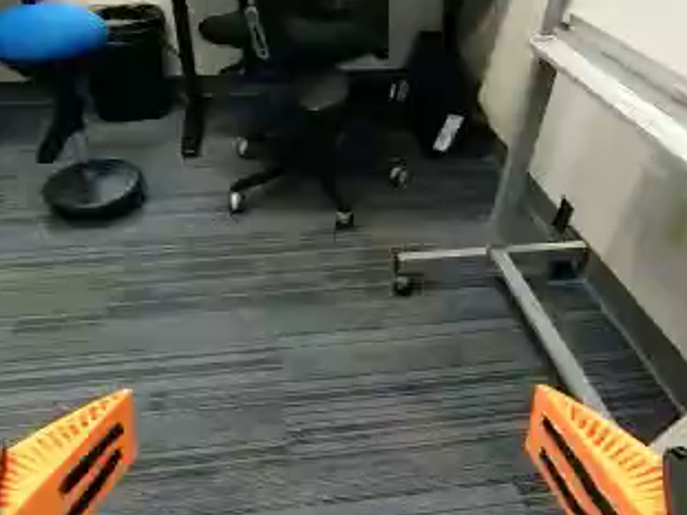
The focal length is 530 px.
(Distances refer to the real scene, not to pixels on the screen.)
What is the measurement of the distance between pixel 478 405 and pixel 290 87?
1097mm

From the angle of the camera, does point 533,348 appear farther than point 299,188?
No

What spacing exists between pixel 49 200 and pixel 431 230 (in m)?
1.23

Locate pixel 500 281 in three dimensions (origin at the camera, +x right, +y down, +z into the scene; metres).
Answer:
(0.450, 0.072, 1.543)

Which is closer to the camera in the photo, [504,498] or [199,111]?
[504,498]

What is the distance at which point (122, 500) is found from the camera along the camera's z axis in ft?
3.23

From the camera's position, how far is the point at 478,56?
224.0 cm

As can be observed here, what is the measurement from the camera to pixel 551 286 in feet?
5.05

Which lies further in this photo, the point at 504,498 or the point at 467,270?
the point at 467,270

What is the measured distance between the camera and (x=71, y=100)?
5.116 feet

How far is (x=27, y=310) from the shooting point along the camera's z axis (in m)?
1.37

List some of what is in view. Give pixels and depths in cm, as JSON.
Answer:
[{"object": "blue stool", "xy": [43, 36], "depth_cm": 133.5}]

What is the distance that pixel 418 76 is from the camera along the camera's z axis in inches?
90.41

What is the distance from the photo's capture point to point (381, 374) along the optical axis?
1.25 metres

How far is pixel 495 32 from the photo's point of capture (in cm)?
208.6

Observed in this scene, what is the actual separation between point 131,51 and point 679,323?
208.2 cm

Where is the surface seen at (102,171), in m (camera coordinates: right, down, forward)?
(-0.823, -0.293, 1.773)

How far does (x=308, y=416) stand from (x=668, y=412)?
2.689 feet
